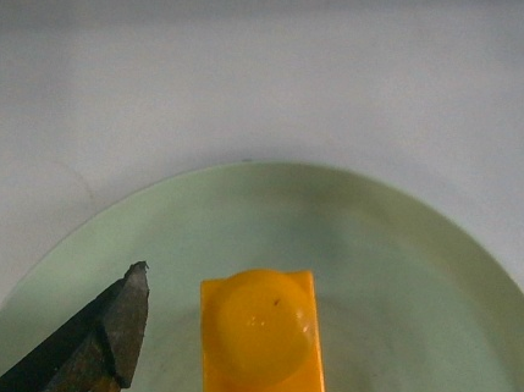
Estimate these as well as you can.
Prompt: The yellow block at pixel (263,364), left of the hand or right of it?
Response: Left, that's it.

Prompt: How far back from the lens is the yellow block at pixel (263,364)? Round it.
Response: Somewhere near 10 cm.

